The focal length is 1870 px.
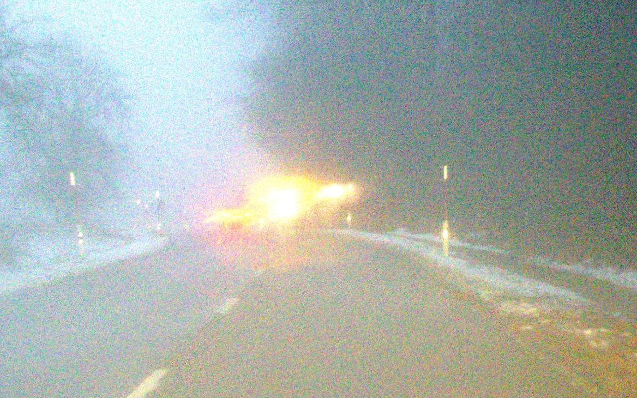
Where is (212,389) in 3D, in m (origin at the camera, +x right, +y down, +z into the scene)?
(-0.85, 1.52, 15.10)

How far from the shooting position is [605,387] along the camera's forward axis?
1530 centimetres

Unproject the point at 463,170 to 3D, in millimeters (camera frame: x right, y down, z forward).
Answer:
(3596, -692, 46151)

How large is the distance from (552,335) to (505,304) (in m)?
6.48

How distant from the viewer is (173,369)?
16.3m

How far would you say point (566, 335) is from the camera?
20740 mm

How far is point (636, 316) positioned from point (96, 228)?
24106 millimetres

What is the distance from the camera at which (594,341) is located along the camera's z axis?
19346 millimetres

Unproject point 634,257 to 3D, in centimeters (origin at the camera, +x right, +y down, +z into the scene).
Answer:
(755, 138, 4458)

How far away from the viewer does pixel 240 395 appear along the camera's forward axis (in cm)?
1423

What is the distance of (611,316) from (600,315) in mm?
864

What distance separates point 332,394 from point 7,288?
16.3m

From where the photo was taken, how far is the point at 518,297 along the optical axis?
2673 centimetres

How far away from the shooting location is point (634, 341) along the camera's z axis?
18.8m

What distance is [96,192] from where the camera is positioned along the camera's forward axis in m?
45.6

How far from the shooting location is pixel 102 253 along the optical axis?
150 ft
